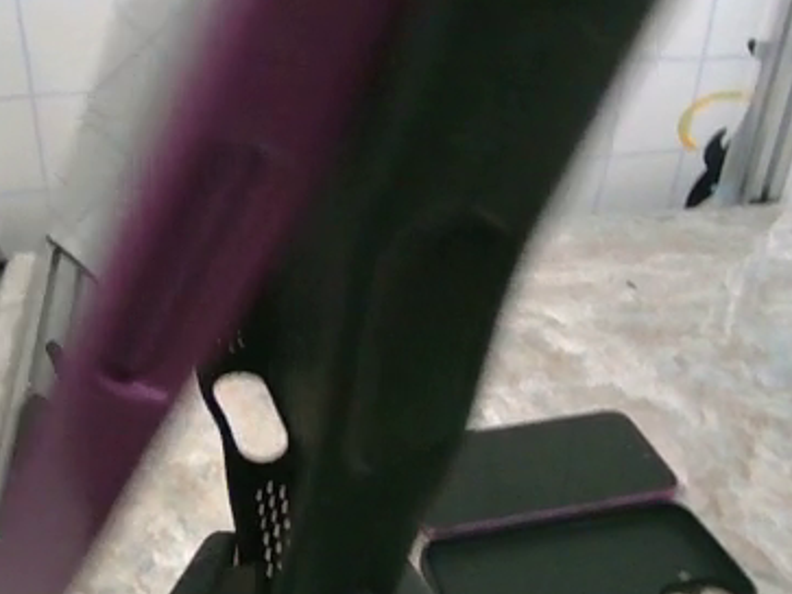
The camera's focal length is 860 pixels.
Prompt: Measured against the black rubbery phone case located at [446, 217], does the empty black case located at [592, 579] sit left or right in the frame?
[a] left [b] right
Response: b

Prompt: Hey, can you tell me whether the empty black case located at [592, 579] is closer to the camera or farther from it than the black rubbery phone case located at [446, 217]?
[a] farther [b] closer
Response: a

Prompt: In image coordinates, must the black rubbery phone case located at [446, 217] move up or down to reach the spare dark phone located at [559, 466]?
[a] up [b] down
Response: b

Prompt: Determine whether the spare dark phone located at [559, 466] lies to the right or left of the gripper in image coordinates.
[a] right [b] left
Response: a

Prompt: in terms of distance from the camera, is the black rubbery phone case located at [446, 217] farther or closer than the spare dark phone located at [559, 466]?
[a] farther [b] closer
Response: b

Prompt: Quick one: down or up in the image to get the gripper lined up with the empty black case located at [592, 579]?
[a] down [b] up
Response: a

